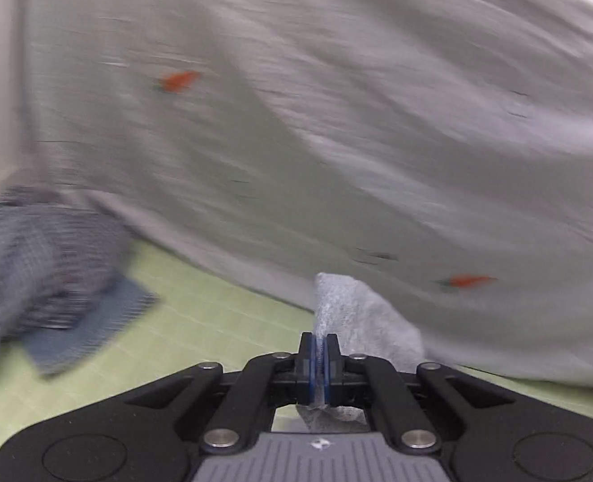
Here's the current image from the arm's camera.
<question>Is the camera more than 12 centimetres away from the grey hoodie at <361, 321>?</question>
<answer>Yes</answer>
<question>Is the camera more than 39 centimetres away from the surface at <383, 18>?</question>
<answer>No</answer>
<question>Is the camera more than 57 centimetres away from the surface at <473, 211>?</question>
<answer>No</answer>
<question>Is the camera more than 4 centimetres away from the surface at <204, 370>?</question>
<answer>Yes</answer>
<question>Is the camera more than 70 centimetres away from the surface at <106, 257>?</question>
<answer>No</answer>
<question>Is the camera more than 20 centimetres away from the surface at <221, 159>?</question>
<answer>Yes</answer>
